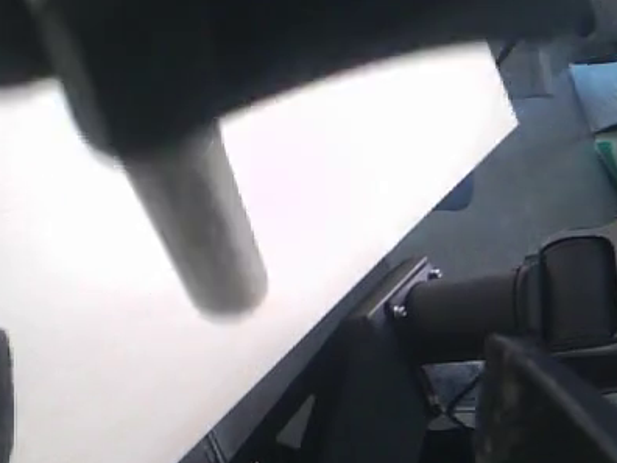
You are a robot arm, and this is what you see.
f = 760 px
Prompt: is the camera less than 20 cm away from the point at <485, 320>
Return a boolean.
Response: False

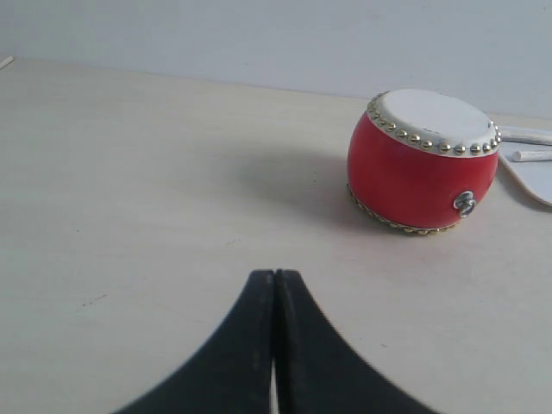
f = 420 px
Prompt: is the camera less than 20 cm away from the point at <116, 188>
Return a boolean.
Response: False

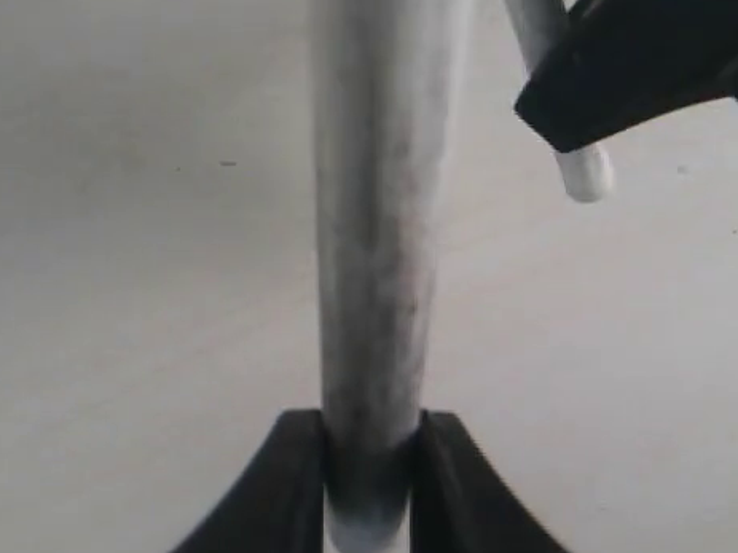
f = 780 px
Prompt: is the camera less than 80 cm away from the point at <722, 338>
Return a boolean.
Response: True

